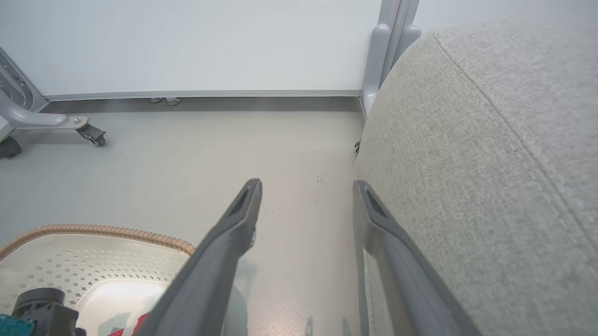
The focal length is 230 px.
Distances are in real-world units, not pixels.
How far is the point at (262, 71) away from the point at (134, 281)? Reply in plain English.

It comes to 51.3 centimetres.

What's the camera's distance to the point at (216, 80)? Reply in plain English.

Maybe 60.1 centimetres.

How far is the point at (284, 121) located from the point at (293, 228)? Reply in plain English.

Around 32.6 centimetres.

